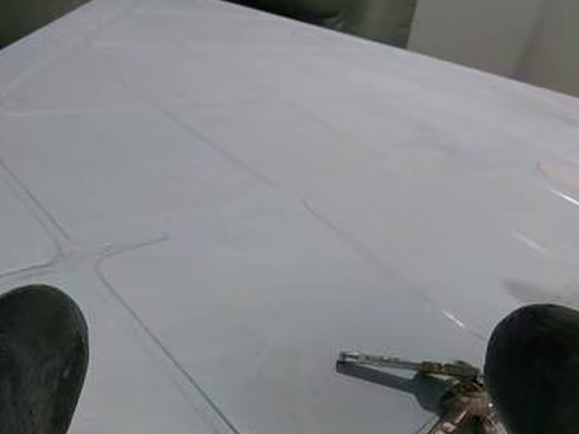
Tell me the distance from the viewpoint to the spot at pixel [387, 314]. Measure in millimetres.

about 235 millimeters

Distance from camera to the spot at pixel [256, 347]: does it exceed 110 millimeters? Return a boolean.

true

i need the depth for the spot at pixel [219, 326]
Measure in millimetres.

about 199 millimeters

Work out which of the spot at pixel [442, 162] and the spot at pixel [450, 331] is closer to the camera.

the spot at pixel [450, 331]

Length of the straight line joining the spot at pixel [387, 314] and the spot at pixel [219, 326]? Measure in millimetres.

about 67 millimeters

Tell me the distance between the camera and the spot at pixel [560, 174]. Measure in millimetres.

about 492 millimeters

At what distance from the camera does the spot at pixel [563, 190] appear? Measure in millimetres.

about 455 millimeters

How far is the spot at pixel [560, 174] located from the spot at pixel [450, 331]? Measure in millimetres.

about 297 millimeters

